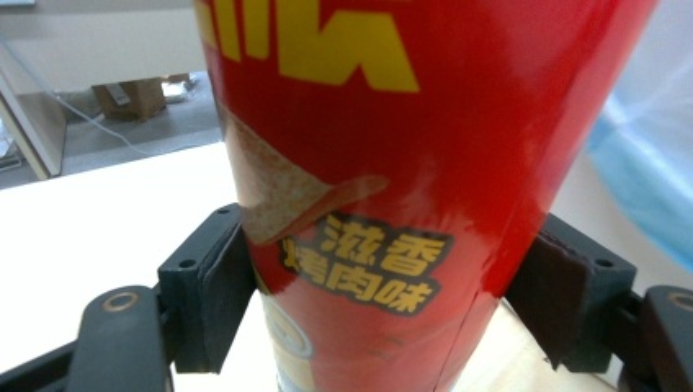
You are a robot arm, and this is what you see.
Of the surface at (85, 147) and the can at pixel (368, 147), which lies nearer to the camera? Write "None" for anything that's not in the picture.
The can at pixel (368, 147).
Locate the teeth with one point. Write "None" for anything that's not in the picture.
None
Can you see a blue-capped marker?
No
